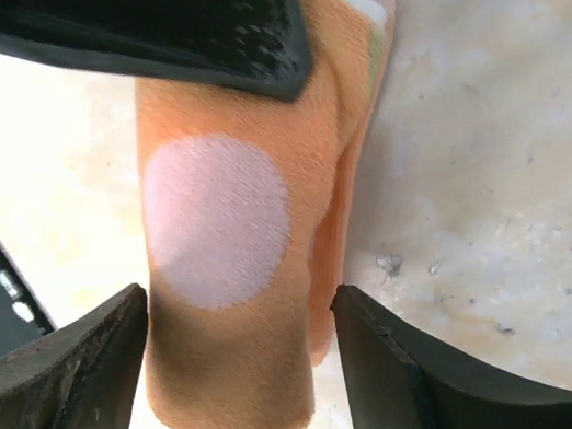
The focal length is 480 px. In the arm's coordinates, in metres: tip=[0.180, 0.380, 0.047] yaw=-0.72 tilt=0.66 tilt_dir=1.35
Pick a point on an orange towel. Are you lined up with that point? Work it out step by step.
Orange towel: pixel (248, 158)
Spot straight below the gripper: (244, 292)
Gap right in the picture ≈ 0.007 m
Gap up in the picture ≈ 0.046 m
Picture right, in the arm's axes = (cos(yaw), sin(yaw)) = (cos(-0.72), sin(-0.72)) = (0.752, -0.659)
Picture up, in the arm's axes = (-sin(yaw), cos(yaw)) = (0.659, 0.752)
Move = gap right × picture right + gap up × picture up = 0.007 × (0.752, -0.659) + 0.046 × (0.659, 0.752) = (0.036, 0.030) m
Target = tip + move = (0.180, 0.380) + (0.036, 0.030) = (0.216, 0.410) m
Length of the move = √(0.036² + 0.030²) = 0.047 m
Lined up (within 0.02 m)? 0.047 ≥ 0.02, so no
